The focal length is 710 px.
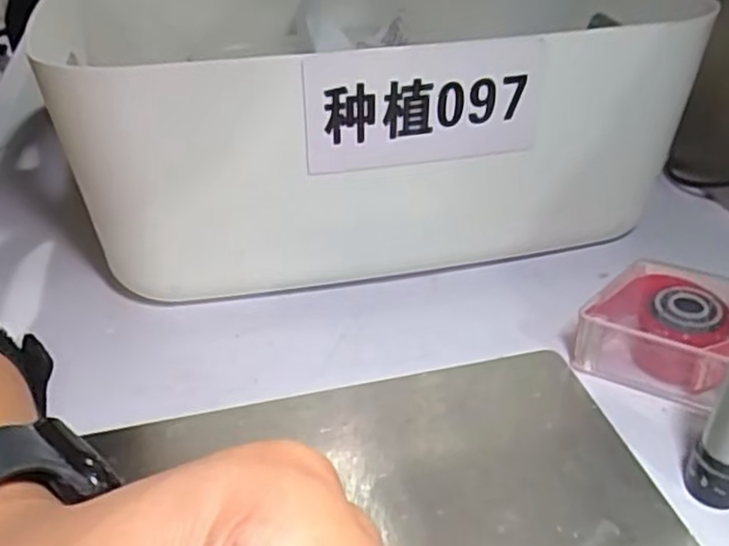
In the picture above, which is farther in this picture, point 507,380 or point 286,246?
point 286,246

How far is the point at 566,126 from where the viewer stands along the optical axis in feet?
1.00

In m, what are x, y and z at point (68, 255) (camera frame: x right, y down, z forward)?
(-0.158, -0.009, 0.379)

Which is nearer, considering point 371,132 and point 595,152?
point 371,132

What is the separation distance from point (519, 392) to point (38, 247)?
0.878 feet

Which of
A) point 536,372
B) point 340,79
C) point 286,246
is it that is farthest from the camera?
point 286,246

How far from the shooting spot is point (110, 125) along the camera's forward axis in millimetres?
274

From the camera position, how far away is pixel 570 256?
1.205 feet

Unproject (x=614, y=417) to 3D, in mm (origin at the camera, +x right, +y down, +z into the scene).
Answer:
(97, 56, 275)

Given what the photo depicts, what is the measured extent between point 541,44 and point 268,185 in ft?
0.41

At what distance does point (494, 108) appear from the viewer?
29.0cm

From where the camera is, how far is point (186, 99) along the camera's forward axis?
262mm

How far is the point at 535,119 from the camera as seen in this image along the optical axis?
299 millimetres

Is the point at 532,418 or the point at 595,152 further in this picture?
the point at 595,152

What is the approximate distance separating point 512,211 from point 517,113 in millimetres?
51

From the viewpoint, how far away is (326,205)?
1.016 feet

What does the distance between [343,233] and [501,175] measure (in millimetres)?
75

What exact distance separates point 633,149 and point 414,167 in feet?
0.35

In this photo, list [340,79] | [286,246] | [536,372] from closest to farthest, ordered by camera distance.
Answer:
1. [340,79]
2. [536,372]
3. [286,246]

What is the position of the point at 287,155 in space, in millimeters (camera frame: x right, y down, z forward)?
(-31, -47, 286)

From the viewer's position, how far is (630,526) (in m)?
0.23

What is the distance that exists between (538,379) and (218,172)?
15.7cm

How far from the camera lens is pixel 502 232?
1.109ft
